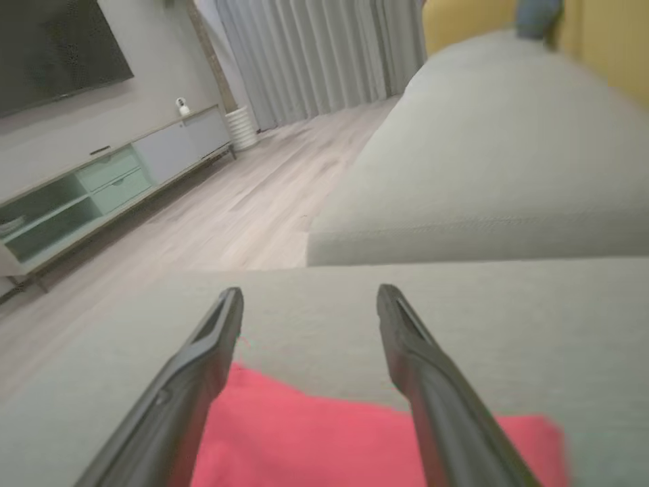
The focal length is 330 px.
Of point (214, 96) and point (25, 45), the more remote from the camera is point (214, 96).
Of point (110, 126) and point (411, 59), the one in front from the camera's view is point (110, 126).
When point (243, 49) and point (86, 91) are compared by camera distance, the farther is point (243, 49).
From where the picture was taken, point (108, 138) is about 2.38 m away.
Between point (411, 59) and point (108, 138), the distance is 2.68 m.
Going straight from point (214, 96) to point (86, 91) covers 1.31 m.
